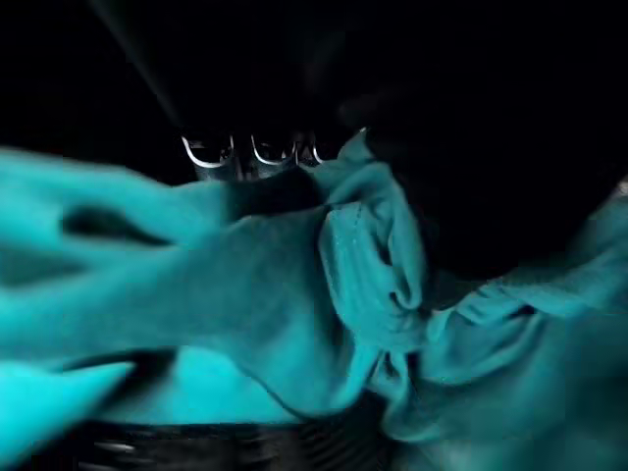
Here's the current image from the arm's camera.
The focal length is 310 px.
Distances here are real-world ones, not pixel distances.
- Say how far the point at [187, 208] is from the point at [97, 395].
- 0.048 m
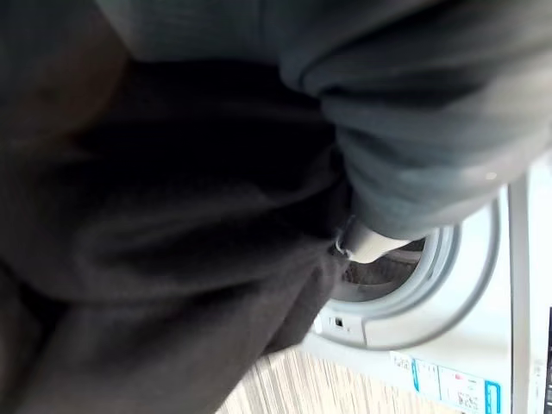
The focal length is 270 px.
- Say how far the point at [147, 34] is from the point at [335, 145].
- 0.061 m
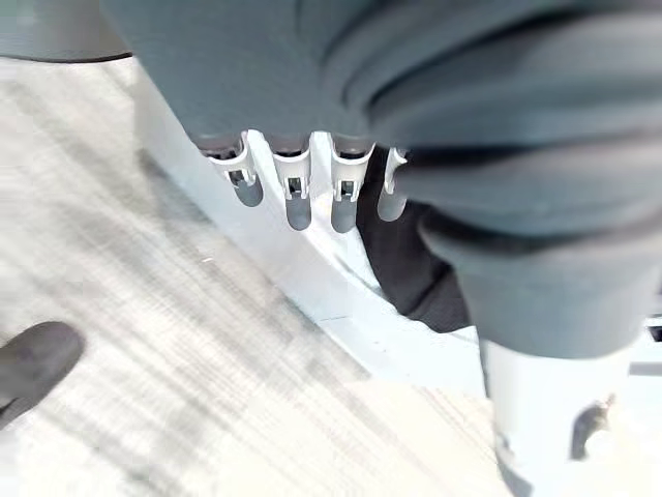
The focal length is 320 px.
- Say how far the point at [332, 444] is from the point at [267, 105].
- 0.560 m
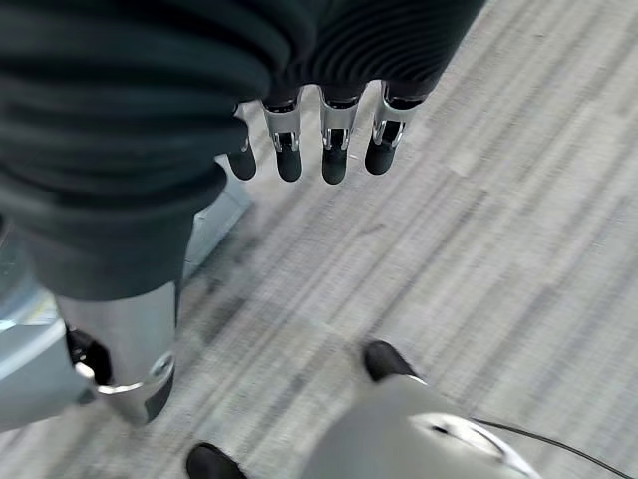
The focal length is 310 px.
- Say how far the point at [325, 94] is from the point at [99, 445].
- 0.781 m
